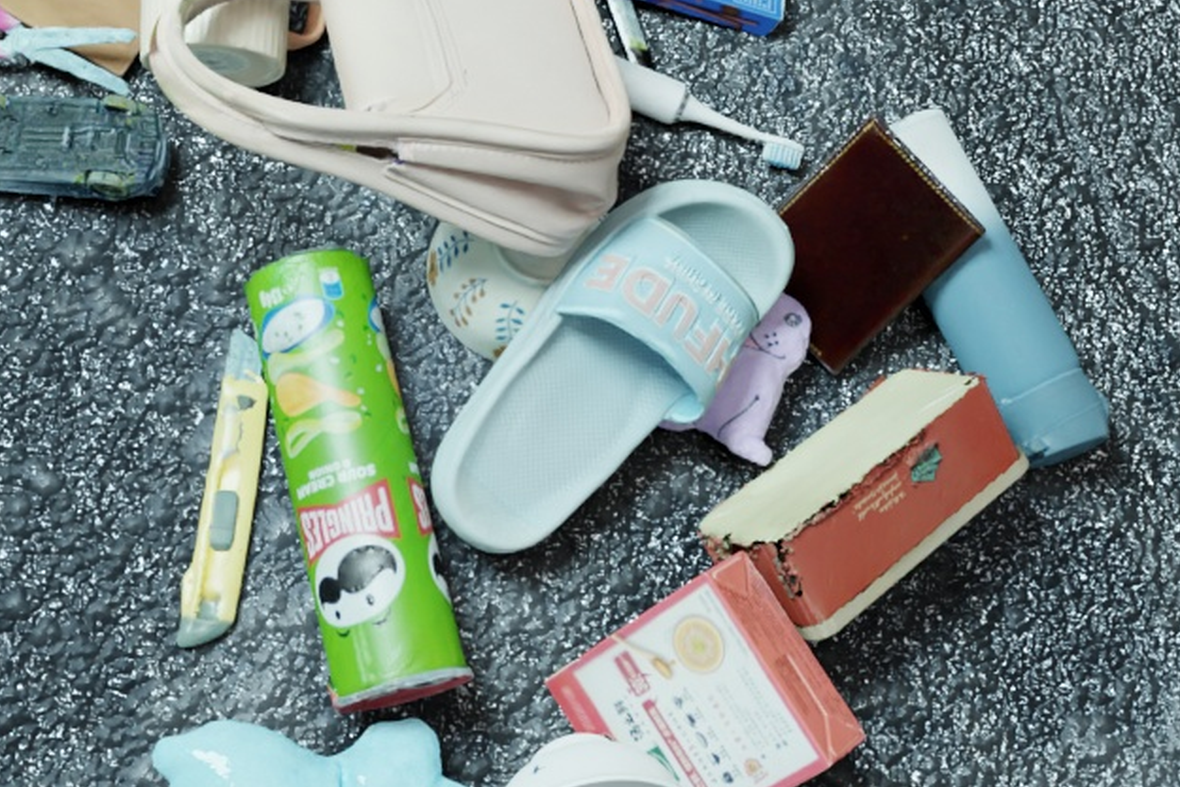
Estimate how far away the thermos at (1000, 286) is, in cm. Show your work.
Opposite edges: (892, 125), (1075, 456)
True size across the line of sight ~ 22.3 cm
Apparent size = sqrt((1075 - 892)**2 + (456 - 125)**2) = 378 px
Focal length ~ 1730 px
Depth = focal length * true size / apparent size = 1730 * 22.3 / 378 = 102.1 cm
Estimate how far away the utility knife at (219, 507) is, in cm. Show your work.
Opposite edges: (253, 337), (201, 645)
True size across the line of sight ~ 16.5 cm
Apparent size = sqrt((253 - 201)**2 + (645 - 337)**2) = 312 px
Depth = focal length * true size / apparent size = 1730 * 16.5 / 312 = 91.5 cm
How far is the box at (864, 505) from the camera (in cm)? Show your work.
Opposite edges: (764, 577), (989, 388)
True size across the line of sight ~ 16.0 cm
Apparent size = sqrt((989 - 764)**2 + (577 - 388)**2) = 294 px
Depth = focal length * true size / apparent size = 1730 * 16.0 / 294 = 94.1 cm
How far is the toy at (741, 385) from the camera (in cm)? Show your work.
Opposite edges: (785, 293), (723, 445)
True size across the line of sight ~ 9.3 cm
Apparent size = sqrt((785 - 723)**2 + (445 - 293)**2) = 164 px
Depth = focal length * true size / apparent size = 1730 * 9.3 / 164 = 98.1 cm
